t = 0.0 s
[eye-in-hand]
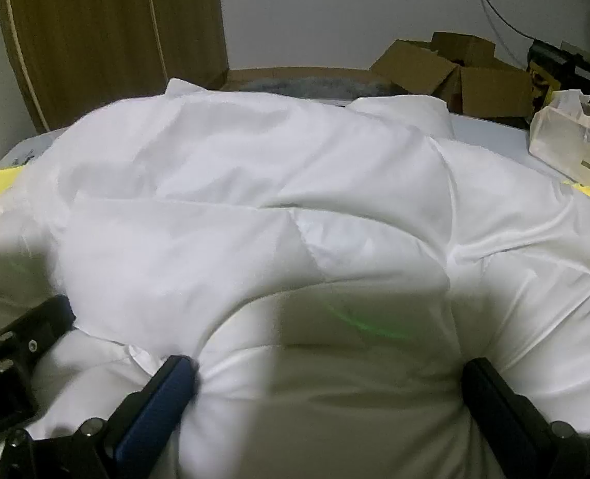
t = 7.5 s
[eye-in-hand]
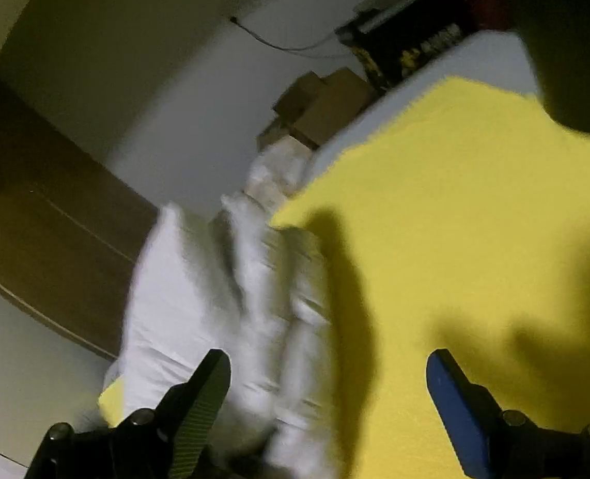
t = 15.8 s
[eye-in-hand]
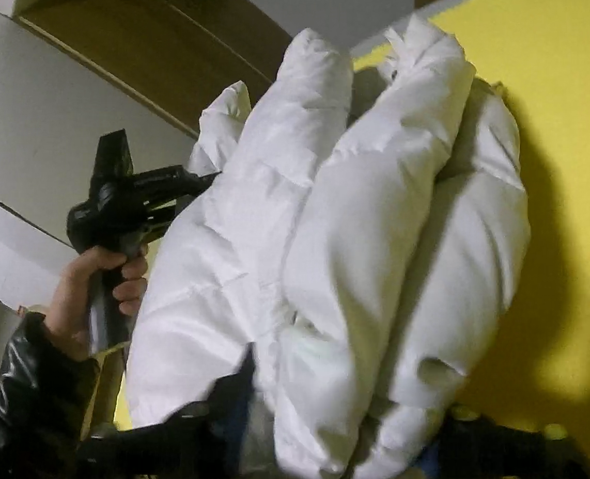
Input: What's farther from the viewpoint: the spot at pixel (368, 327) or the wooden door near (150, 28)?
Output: The wooden door near (150, 28)
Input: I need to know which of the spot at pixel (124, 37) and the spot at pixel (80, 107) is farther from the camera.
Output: The spot at pixel (124, 37)
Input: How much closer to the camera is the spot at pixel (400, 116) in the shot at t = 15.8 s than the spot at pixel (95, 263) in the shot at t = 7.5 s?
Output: 113.3 cm
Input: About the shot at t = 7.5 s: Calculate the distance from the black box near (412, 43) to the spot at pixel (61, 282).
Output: 167.3 cm
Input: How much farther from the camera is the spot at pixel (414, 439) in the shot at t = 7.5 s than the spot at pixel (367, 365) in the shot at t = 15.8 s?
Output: 10.7 cm
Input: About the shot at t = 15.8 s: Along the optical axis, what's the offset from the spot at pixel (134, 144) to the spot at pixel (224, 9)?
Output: 42.9 cm
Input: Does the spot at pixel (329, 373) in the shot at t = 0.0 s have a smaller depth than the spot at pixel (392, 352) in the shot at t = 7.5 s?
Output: Yes
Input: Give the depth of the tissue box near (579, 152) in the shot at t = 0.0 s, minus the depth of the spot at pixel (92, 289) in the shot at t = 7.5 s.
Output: -93.6 cm
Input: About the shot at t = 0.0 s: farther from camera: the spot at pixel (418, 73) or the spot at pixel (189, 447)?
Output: The spot at pixel (418, 73)
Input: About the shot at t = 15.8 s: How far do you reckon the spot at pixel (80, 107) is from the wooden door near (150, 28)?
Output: 61.5 cm
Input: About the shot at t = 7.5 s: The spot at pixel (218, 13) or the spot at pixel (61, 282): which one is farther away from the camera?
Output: The spot at pixel (218, 13)
